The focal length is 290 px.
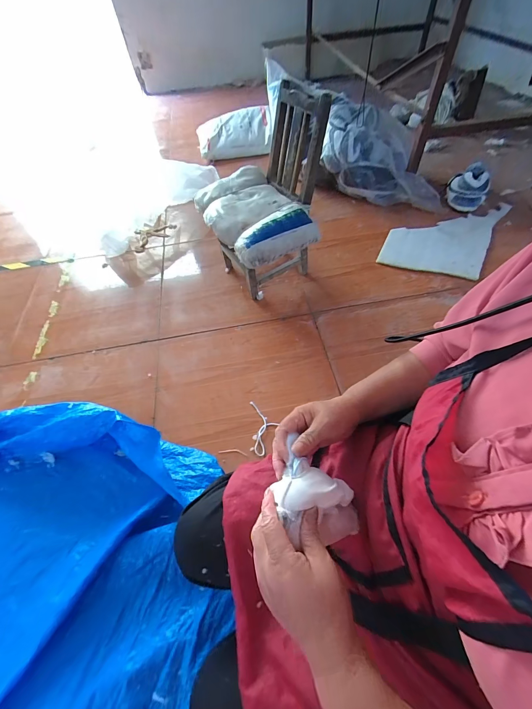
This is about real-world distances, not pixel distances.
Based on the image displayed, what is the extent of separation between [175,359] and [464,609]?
3.204 ft

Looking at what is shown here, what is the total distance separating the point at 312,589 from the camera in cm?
26.3

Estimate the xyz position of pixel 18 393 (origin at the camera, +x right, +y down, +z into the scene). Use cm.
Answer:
(-84.8, 13.3, 100.8)

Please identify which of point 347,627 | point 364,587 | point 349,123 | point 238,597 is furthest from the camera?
point 349,123

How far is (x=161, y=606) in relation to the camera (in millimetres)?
667

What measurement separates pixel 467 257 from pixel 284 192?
78.9cm

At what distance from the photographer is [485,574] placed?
192 millimetres

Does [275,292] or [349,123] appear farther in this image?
[349,123]

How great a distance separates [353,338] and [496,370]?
81.4 centimetres

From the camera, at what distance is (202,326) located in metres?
1.12

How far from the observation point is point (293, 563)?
0.915ft

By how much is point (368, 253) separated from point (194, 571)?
4.186 ft

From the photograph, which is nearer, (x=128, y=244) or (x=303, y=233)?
(x=303, y=233)

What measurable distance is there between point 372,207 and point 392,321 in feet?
2.37

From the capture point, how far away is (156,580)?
2.283 ft

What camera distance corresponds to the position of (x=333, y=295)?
1.16 metres

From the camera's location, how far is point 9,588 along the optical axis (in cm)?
70.8

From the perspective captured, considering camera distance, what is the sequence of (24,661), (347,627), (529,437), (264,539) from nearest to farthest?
(529,437)
(347,627)
(264,539)
(24,661)

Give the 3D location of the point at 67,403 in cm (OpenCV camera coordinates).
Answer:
(-57.6, 14.4, 85.5)

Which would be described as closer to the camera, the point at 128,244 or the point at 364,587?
the point at 364,587

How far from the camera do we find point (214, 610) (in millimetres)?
648

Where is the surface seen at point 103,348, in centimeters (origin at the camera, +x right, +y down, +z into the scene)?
(-60.6, -2.3, 109.3)

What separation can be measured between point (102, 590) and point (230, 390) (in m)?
0.58
